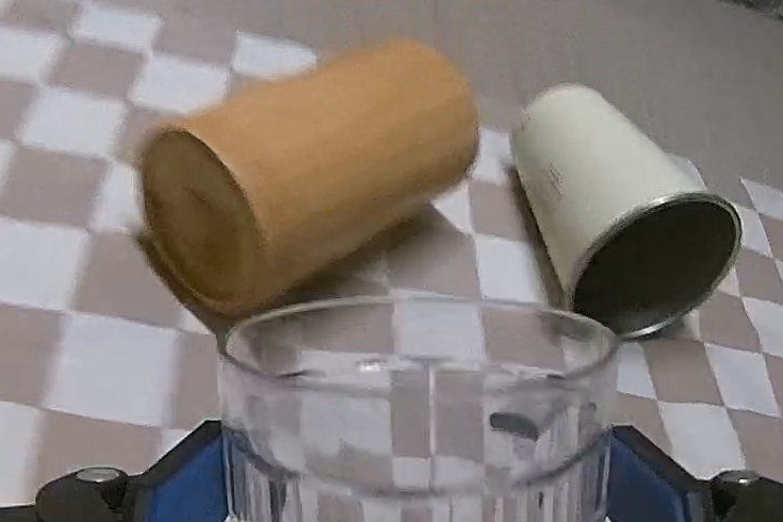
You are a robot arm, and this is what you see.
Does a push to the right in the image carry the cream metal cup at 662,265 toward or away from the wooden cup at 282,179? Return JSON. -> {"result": "away from"}
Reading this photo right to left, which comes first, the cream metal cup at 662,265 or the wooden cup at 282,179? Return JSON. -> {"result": "the cream metal cup"}
